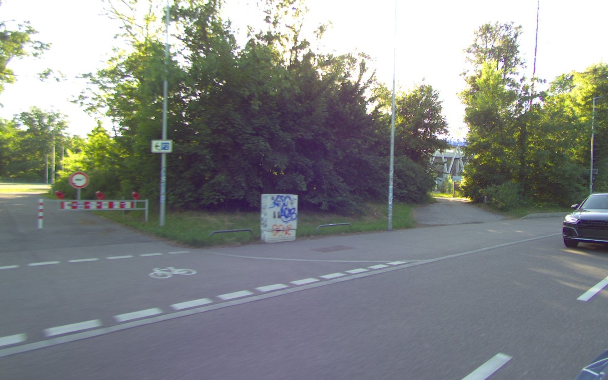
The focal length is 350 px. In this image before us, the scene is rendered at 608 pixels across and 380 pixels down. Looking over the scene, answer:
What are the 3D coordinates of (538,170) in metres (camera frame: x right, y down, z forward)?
(20.24, -1.61, 30.24)

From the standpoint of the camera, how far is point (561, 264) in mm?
7559

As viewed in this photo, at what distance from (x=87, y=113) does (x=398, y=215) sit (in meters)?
37.0

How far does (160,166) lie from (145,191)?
188 centimetres

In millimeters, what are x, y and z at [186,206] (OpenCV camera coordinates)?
(-5296, 740, 16033)

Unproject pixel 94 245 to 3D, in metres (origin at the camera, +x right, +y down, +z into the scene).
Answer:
(-5.63, 1.43, 9.61)

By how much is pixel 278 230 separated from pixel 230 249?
207 cm

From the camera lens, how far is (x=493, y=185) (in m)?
28.3

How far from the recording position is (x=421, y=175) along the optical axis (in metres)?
28.8

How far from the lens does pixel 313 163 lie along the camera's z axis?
1799 cm

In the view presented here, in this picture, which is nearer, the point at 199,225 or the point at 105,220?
the point at 199,225

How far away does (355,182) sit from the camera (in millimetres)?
23457

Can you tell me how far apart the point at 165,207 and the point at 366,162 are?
1141 centimetres

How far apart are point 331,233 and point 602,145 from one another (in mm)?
39037

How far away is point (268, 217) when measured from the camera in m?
10.8

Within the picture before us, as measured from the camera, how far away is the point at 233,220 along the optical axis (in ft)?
47.1

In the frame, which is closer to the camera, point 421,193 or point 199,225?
point 199,225

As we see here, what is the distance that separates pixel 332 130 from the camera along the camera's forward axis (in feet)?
61.5

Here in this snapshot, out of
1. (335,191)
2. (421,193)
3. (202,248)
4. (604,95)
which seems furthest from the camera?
(604,95)

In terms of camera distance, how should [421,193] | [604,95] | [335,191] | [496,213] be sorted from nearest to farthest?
[335,191], [496,213], [421,193], [604,95]

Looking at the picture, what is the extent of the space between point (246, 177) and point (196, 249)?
6.75m

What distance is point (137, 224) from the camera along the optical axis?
44.5 ft

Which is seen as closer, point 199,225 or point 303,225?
point 199,225
